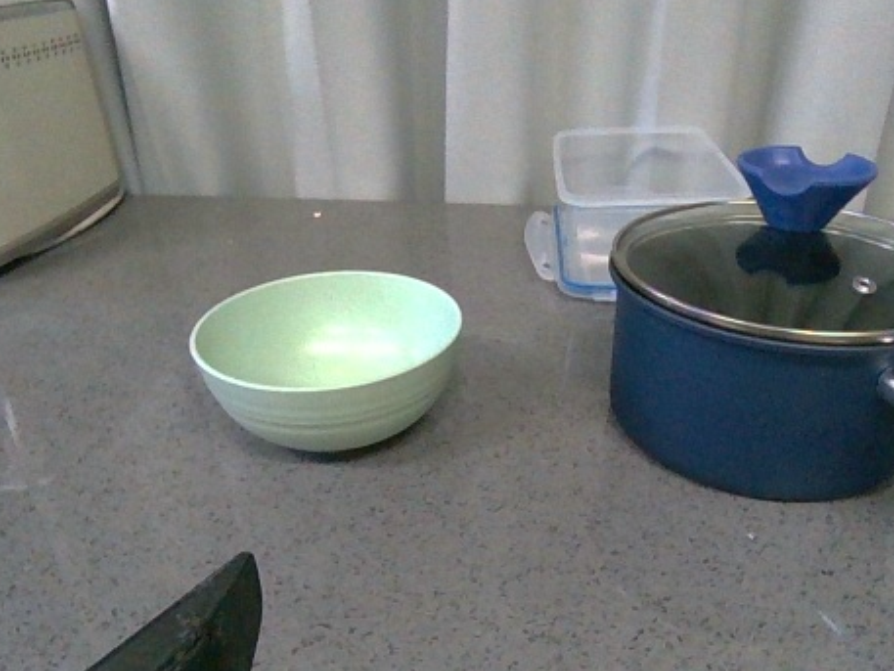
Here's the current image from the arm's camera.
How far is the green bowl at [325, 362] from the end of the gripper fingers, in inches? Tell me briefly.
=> Close to 14.1 in.
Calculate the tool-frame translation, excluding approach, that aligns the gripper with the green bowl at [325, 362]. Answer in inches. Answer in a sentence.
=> Move the gripper 4.3 in to the left and 5.2 in down.
